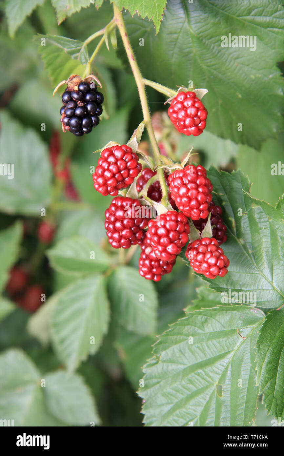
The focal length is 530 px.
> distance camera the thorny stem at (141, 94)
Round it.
Somewhere near 21 cm.
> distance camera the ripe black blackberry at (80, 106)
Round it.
Somewhere near 21 cm.
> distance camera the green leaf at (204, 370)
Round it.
Somewhere near 24 cm.
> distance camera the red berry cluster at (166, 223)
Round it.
Somewhere near 19 cm.
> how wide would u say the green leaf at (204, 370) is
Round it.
It's about 5 cm across.
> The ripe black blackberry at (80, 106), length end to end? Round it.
2 cm, roughly.
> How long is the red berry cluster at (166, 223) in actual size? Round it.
It comes to about 6 cm.
